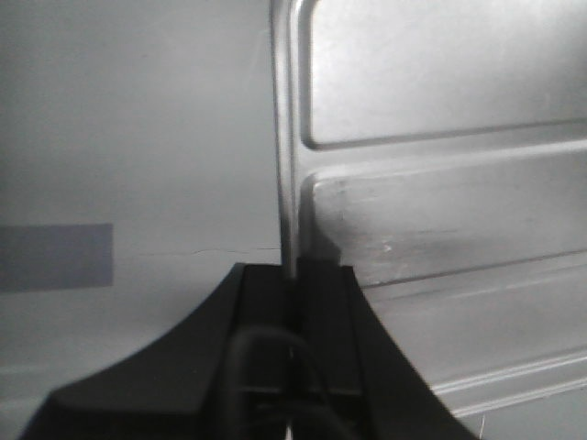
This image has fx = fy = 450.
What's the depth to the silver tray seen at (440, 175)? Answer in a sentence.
Relative to the camera, the silver tray seen at (440, 175) sits at a depth of 14.3 cm.
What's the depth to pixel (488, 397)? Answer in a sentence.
Relative to the camera, pixel (488, 397) sits at a depth of 16.5 cm.
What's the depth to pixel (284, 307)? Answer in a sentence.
Relative to the camera, pixel (284, 307) sits at a depth of 10.3 cm.
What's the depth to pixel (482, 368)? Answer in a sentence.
Relative to the camera, pixel (482, 368) sits at a depth of 16.5 cm.
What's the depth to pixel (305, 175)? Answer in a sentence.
Relative to the camera, pixel (305, 175) sits at a depth of 13.2 cm.
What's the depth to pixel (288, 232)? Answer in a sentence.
Relative to the camera, pixel (288, 232) sits at a depth of 12.1 cm.
